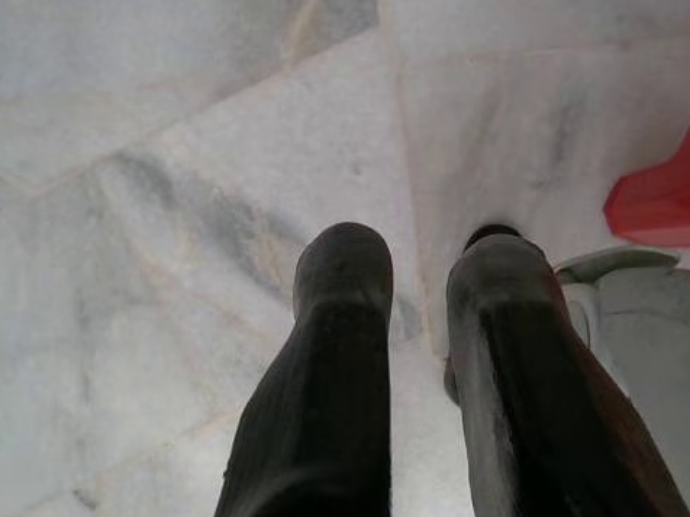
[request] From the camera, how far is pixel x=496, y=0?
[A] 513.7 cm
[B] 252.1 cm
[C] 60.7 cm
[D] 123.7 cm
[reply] [C]
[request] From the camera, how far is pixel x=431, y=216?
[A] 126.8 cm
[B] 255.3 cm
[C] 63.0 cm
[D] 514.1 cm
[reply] [C]
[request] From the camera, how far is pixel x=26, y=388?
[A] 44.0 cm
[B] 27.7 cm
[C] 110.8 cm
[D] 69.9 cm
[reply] [D]
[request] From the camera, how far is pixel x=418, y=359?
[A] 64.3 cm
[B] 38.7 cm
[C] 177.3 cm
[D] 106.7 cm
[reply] [A]
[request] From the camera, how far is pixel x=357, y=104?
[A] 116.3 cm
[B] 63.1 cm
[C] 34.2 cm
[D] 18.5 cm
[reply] [B]
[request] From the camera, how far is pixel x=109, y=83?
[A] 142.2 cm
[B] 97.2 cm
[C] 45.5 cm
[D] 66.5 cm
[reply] [D]
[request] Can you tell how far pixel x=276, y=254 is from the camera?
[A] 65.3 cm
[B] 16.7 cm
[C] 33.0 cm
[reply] [A]
